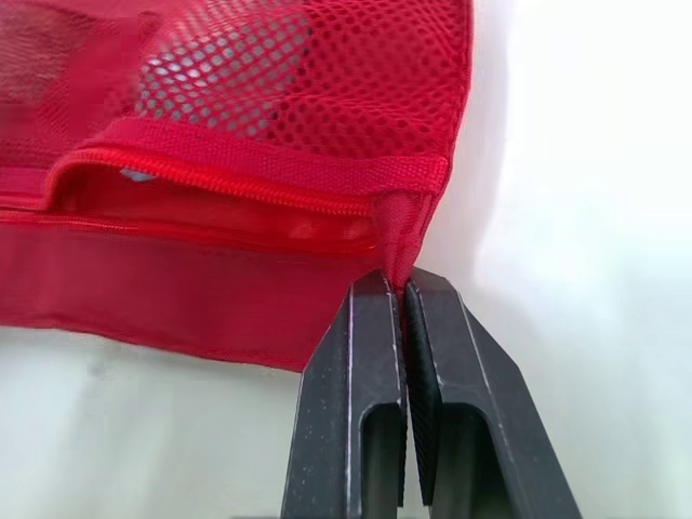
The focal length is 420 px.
How far into the scene is the point at <216, 325>, counting from the camera (millimetres)? Reply in plain English.
Answer:
109 mm.
How far into the scene is the point at <569, 124>, counting from the camera (millimetres)? Reply in plain English.
Answer:
118 mm.
How far into the scene is the point at <229, 69>, counting from the camera (millimetres)? Reply in plain English.
Answer:
119 mm.
How far into the scene is the point at <98, 331>, counting from the camera (millimetres)? Reply in plain English.
Answer:
116 mm.
How far into the scene is the point at <348, 178>, counting from the camera (millimetres)? Reply in plain English.
Answer:
102 mm.
How far into the scene is the point at <235, 161>, counting from the camera (millimetres)? Reply in plain English.
Answer:
105 mm.
